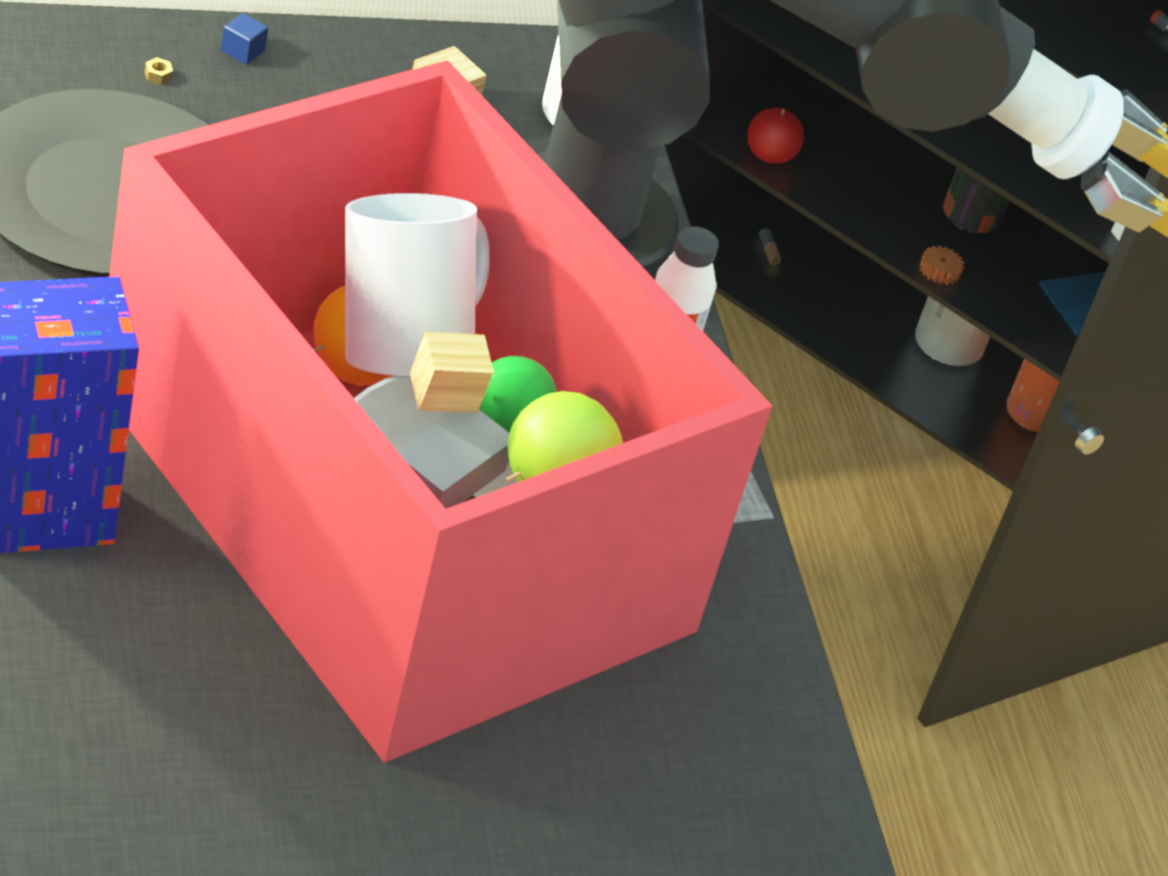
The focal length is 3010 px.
Which has the lower depth value, the block located at (451, 372) or the cube located at (244, 38)? -> Closer: the block
Depth estimate for the nut located at (159, 71), please. Give it in m. -> Close to 2.39 m.
Between the spot at (499, 433) and the nut located at (159, 71), what's the distance? Give it in m. -> Looks like 0.57 m.
Could you estimate how far the spot at (714, 653) is from the camera? Give it in m. -> It's roughly 2.07 m from the lens.
